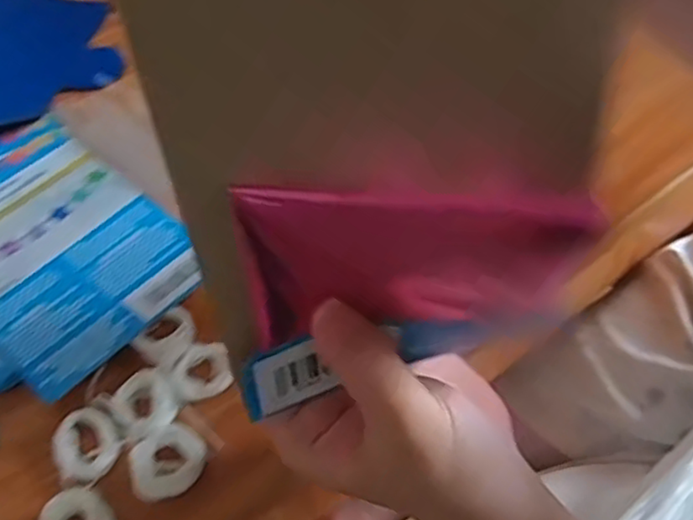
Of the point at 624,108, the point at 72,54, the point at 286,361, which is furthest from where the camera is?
the point at 72,54

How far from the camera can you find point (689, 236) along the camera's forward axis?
1.927 feet

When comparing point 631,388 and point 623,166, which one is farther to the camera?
point 631,388

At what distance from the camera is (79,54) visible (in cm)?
50.3

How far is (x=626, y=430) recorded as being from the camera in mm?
519

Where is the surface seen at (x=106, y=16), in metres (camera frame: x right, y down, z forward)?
(-0.180, -0.181, 0.518)

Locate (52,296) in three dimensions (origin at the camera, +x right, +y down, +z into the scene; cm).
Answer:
(-15.7, 2.0, 36.2)

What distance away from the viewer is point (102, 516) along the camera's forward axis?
0.949ft

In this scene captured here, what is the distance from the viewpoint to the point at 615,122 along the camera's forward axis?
17.79 inches

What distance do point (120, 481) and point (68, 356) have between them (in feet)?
0.24

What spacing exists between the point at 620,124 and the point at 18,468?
40.7 cm

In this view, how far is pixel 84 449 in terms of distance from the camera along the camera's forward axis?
30.9cm

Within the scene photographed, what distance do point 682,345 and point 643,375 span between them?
0.04 m

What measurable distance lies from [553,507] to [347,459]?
118 millimetres

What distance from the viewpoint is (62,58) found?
50.0 cm

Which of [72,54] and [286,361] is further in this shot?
[72,54]

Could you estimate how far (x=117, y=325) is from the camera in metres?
0.34

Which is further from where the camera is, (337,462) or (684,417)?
(684,417)

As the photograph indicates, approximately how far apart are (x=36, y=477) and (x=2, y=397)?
0.05 metres

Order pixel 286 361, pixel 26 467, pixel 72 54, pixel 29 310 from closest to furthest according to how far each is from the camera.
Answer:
pixel 286 361
pixel 26 467
pixel 29 310
pixel 72 54

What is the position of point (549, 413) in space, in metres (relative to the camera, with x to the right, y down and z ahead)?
(0.168, 0.128, 0.547)

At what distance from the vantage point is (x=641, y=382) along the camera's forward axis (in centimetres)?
51.7

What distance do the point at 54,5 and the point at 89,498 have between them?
16.17 inches
